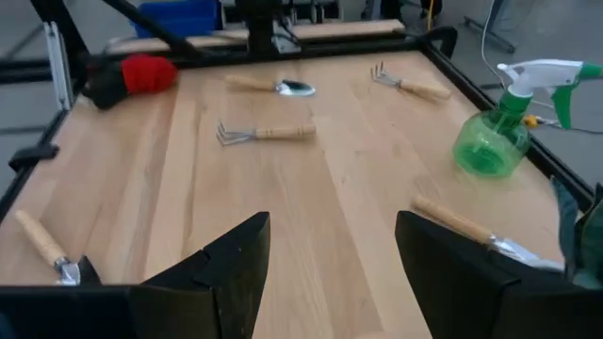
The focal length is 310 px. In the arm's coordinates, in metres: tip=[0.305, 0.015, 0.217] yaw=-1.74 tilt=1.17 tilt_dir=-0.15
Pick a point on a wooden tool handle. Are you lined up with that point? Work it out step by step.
Wooden tool handle: at (51, 250)
Spot straight below the gripper: below the image
Gap right in the image ≈ -0.292 m
Gap up in the image ≈ 0.108 m
Image right, in the arm's axes = (cos(yaw), sin(yaw)) = (cos(-1.74), sin(-1.74)) = (-0.168, -0.986)
Image up, in the arm's axes = (-sin(yaw), cos(yaw)) = (0.986, -0.168)
Move = gap right × image right + gap up × image up = -0.292 × (-0.168, -0.986) + 0.108 × (0.986, -0.168) = (0.156, 0.270) m
Target = tip + move = (0.305, 0.015) + (0.156, 0.270) = (0.461, 0.285) m
Length of the move = √(0.156² + 0.270²) = 0.312 m
Lined up (within 0.02 m)? 0.312 ≥ 0.02, so no
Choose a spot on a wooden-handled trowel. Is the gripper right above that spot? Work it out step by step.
Wooden-handled trowel: at (78, 273)
Spot straight below the gripper: below the image
Gap right in the image ≈ -0.256 m
Gap up in the image ≈ 0.088 m
Image right, in the arm's axes = (cos(yaw), sin(yaw)) = (cos(-1.74), sin(-1.74)) = (-0.168, -0.986)
Image up, in the arm's axes = (-sin(yaw), cos(yaw)) = (0.986, -0.168)
Move = gap right × image right + gap up × image up = -0.256 × (-0.168, -0.986) + 0.088 × (0.986, -0.168) = (0.130, 0.238) m
Target = tip + move = (0.305, 0.015) + (0.130, 0.238) = (0.435, 0.253) m
Length of the move = √(0.130² + 0.238²) = 0.271 m
Lined up (within 0.02 m)? 0.271 ≥ 0.02, so no
